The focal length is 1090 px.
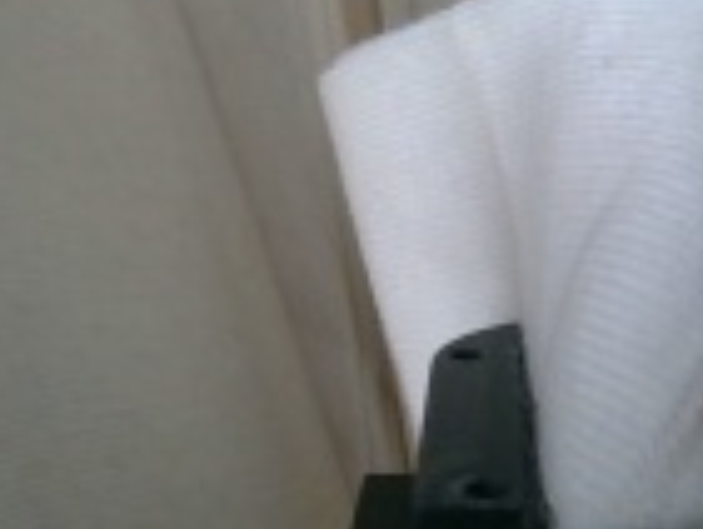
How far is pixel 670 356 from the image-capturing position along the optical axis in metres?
0.077

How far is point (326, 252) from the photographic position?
0.168 m

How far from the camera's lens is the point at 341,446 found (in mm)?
167

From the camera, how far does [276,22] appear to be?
171 millimetres

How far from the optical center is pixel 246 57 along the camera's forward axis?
0.171 metres

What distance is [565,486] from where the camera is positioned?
0.077 meters

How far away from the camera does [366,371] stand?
168 millimetres
